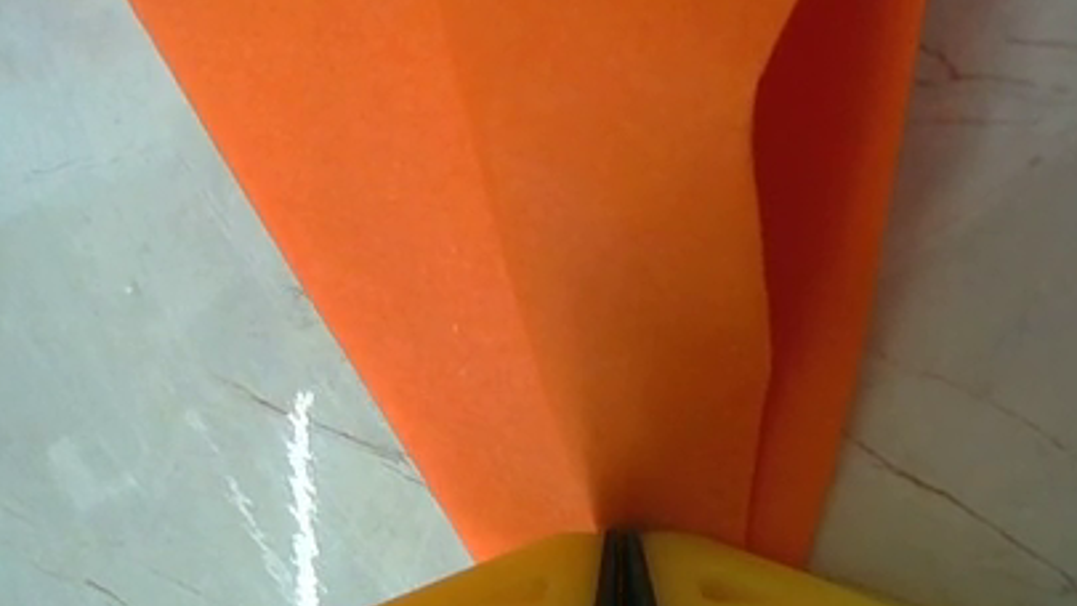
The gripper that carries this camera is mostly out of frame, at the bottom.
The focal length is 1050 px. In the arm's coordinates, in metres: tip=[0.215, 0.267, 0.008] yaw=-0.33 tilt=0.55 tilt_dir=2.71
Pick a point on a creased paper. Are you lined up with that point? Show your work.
Creased paper: at (570, 30)
Going straight down, the gripper lands at: (634, 576)
Offset right in the picture: about -0.004 m
Offset up in the picture: about 0.051 m
Picture right, in the arm's axes = (cos(yaw), sin(yaw)) = (cos(-0.33), sin(-0.33)) = (0.946, -0.324)
Picture up, in the arm's axes = (-sin(yaw), cos(yaw)) = (0.324, 0.946)
Move = offset right * picture right + offset up * picture up = -0.004 * (0.946, -0.324) + 0.051 * (0.324, 0.946) = (0.013, 0.050) m
Target = tip + move = (0.215, 0.267) + (0.013, 0.050) = (0.228, 0.317) m
Distance to move = sqrt(0.013^2 + 0.050^2) = 0.052 m
Lined up (within 0.02 m)? 0.052 >= 0.02, so no
